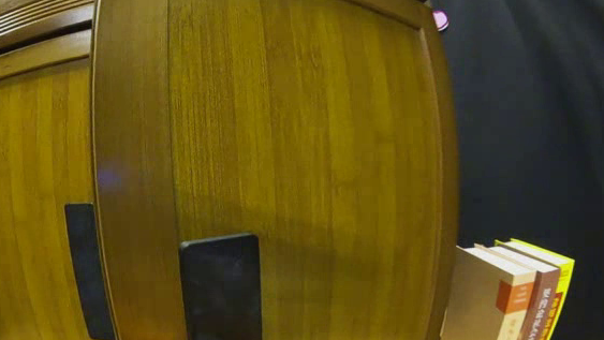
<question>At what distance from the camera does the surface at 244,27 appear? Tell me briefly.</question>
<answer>In camera coordinates, the surface at 244,27 has a depth of 18.3 centimetres.</answer>
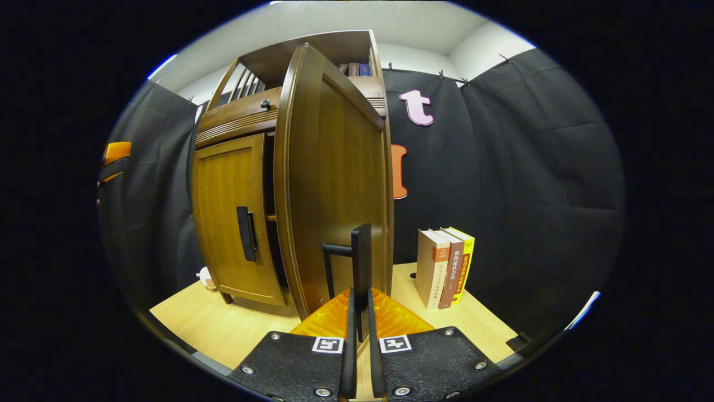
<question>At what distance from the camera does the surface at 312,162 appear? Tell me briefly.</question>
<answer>In camera coordinates, the surface at 312,162 has a depth of 15.2 centimetres.</answer>
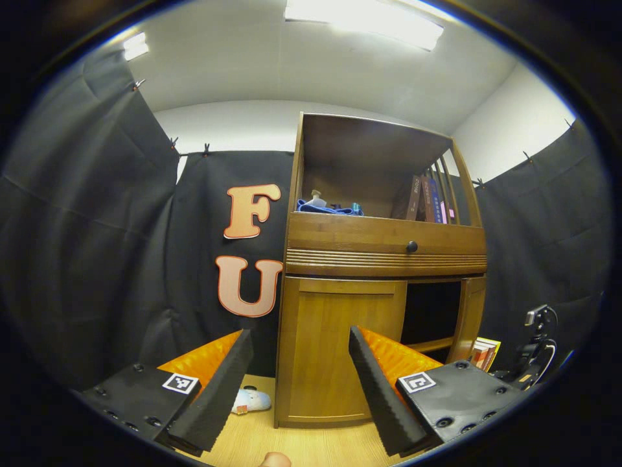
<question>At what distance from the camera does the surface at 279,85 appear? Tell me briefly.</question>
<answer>In camera coordinates, the surface at 279,85 has a depth of 162.7 centimetres.</answer>
